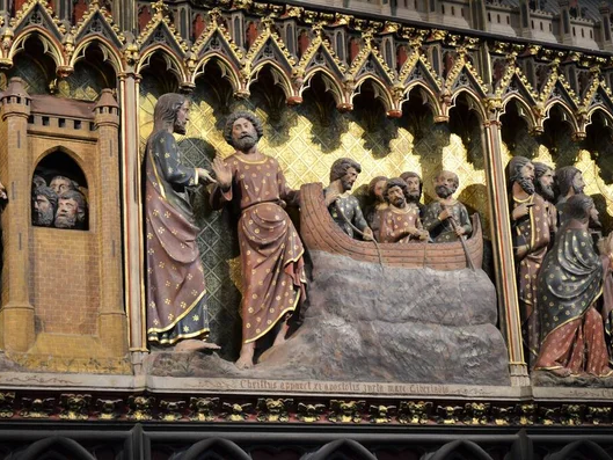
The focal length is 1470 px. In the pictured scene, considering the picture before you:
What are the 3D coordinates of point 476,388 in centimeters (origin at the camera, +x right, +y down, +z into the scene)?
(156, 145, 1345)

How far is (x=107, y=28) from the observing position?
12968 mm

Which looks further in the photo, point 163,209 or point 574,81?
point 574,81

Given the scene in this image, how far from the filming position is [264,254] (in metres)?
13.0

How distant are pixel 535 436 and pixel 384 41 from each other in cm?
406

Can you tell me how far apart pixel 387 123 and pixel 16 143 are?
4089 mm

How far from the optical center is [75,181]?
42.1 feet

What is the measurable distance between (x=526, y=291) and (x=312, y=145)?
2.53 m

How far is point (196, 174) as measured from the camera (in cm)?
1280

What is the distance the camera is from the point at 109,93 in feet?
42.1

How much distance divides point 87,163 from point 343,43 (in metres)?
2.92

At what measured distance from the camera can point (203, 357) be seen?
12297mm

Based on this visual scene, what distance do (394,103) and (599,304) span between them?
9.39ft

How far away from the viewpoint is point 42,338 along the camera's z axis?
12003 mm

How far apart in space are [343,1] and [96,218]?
346 cm

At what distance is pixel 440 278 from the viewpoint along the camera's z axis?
44.8 ft

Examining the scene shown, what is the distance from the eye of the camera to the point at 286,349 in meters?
12.8

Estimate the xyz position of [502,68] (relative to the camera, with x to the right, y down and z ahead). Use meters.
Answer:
(1.98, -1.63, 14.90)

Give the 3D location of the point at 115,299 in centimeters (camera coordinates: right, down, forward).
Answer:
(-160, 58, 1232)
